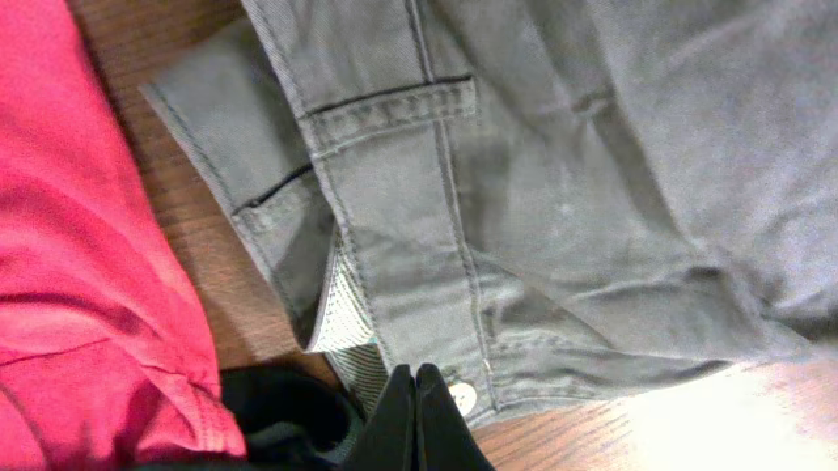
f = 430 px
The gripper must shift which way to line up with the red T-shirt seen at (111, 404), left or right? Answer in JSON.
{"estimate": "left"}
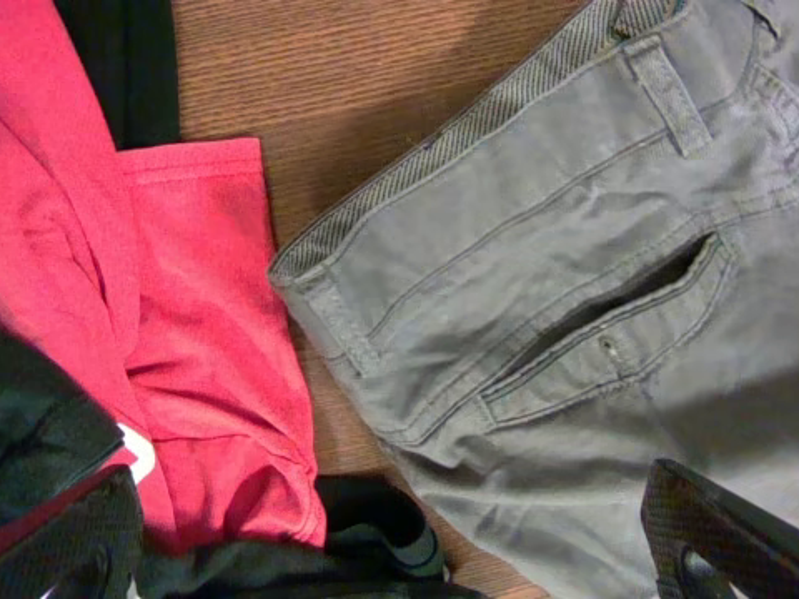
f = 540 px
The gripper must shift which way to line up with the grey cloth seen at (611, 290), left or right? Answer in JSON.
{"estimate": "right"}
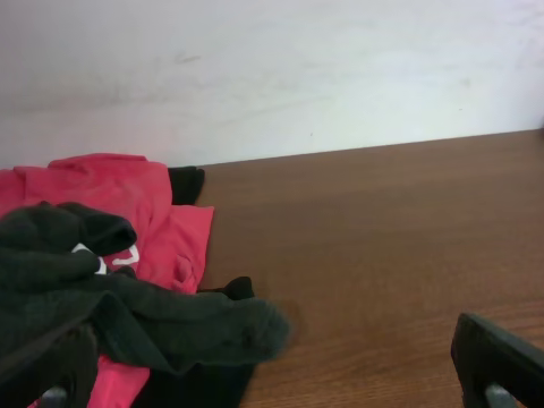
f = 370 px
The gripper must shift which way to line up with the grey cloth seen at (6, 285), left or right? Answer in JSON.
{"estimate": "left"}
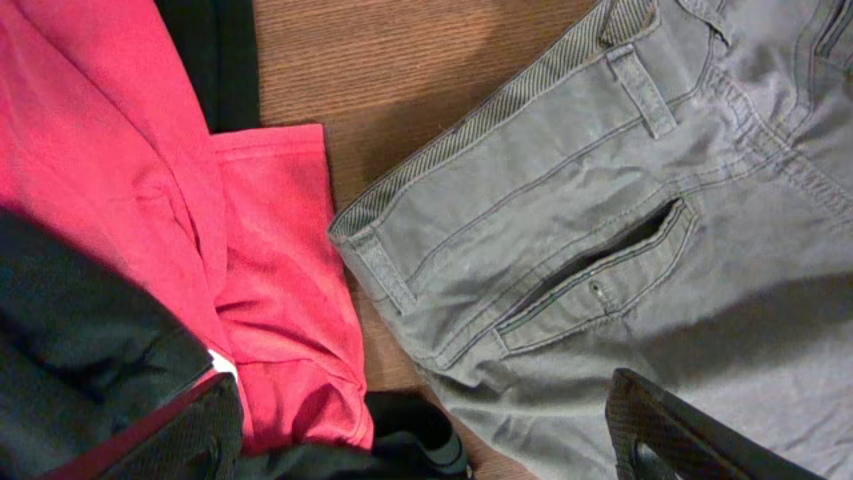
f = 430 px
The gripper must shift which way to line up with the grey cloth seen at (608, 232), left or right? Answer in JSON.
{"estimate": "right"}
